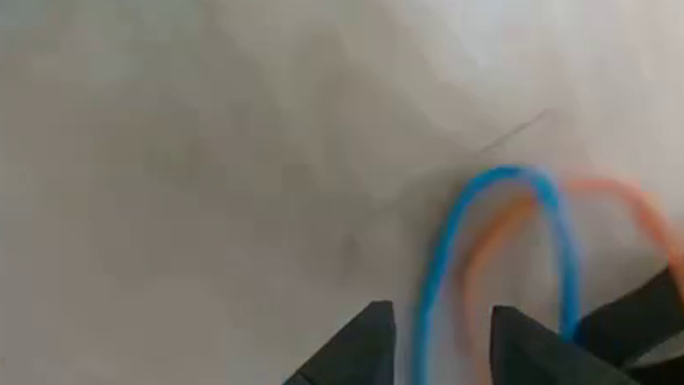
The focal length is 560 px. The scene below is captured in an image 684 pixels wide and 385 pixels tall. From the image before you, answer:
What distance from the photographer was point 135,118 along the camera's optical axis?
0.112 m

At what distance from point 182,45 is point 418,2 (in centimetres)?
4.4

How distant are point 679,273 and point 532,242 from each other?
1.28 inches

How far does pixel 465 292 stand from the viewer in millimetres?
122

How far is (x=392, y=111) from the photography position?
0.366ft

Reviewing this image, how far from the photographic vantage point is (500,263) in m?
0.120

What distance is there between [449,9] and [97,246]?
0.276 feet

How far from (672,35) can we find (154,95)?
10.2 centimetres

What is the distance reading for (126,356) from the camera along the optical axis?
0.126 meters

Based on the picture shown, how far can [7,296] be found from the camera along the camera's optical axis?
0.121 meters

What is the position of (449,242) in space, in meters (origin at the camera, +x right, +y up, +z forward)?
(0.023, -0.011, 0.117)

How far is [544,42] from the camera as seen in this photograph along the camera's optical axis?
0.108 m

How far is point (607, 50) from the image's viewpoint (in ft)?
0.356

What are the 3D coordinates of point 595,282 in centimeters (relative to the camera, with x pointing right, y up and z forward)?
(5.8, -2.0, 12.2)

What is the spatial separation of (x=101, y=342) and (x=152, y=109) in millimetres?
53

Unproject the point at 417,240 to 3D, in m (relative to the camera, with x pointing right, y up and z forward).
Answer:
(0.016, -0.010, 0.119)

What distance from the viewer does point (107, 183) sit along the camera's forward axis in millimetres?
115

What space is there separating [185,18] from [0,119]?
4.0 cm
